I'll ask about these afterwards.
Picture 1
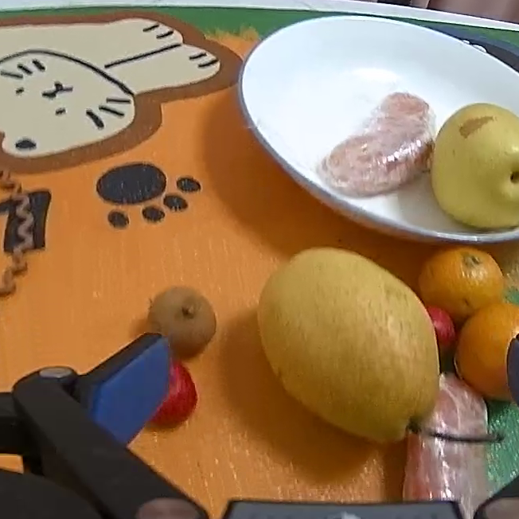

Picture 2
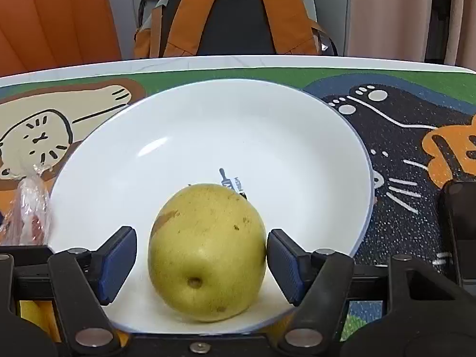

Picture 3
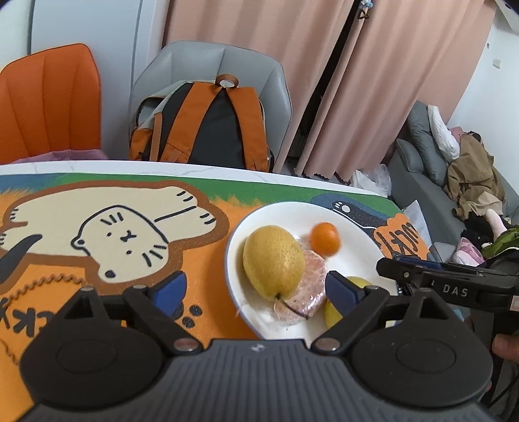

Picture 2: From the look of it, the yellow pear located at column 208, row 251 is 14.6 centimeters from the camera.
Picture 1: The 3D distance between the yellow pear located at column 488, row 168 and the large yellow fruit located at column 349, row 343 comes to 12.3 centimeters.
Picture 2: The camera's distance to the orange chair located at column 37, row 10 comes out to 95.1 centimeters.
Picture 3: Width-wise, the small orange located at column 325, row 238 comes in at 4.4 centimeters.
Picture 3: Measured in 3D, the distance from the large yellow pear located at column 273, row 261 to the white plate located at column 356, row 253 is 15.0 centimeters.
